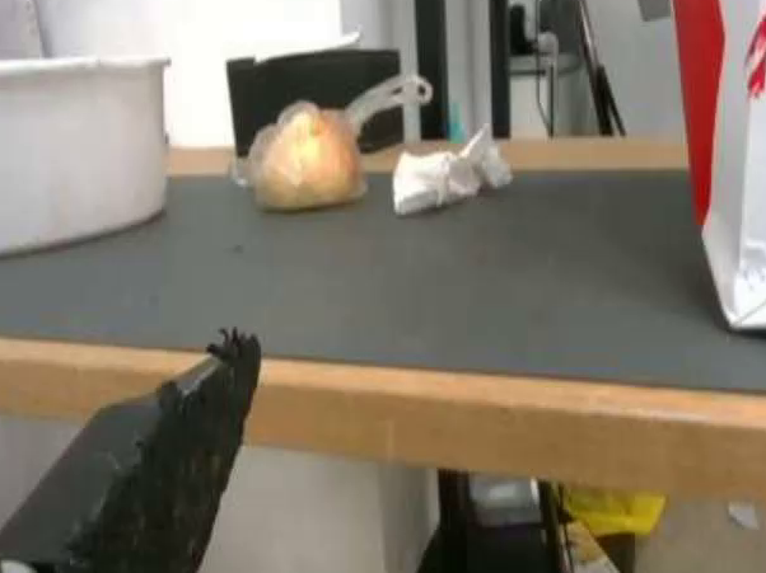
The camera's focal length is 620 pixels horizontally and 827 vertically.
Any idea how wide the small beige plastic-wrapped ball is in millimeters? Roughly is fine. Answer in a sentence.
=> The physical width of the small beige plastic-wrapped ball comes out to 85 mm.
